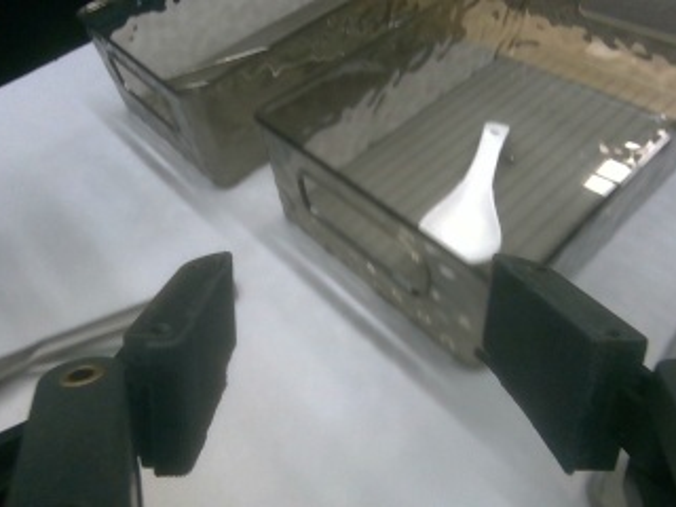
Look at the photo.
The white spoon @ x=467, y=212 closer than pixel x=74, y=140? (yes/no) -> yes
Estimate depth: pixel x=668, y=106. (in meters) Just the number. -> 0.312
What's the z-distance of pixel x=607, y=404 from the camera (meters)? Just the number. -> 0.073
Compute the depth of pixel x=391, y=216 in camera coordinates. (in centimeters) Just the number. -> 18.2
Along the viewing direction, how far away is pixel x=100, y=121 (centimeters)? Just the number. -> 36.4
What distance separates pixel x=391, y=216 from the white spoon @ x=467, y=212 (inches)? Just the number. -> 3.5
